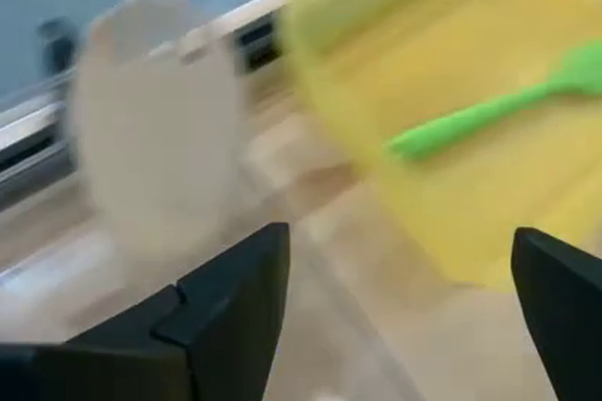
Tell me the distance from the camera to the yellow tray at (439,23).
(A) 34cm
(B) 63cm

A

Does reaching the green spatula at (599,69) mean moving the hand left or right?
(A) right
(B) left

A

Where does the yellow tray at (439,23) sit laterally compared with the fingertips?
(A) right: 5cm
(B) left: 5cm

A

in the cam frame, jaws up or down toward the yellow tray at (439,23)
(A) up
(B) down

A

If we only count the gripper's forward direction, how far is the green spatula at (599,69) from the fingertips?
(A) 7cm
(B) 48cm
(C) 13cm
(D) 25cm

D

